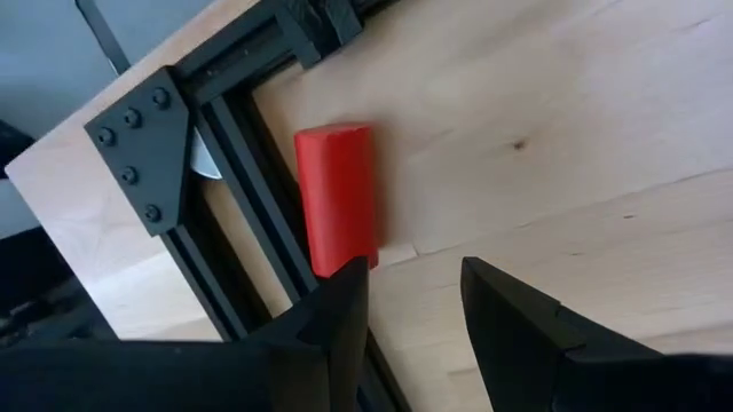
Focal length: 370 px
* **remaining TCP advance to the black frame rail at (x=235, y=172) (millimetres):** 59
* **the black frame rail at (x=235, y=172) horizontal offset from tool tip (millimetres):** left: 69
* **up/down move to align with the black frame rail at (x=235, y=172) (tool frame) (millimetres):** up: 16
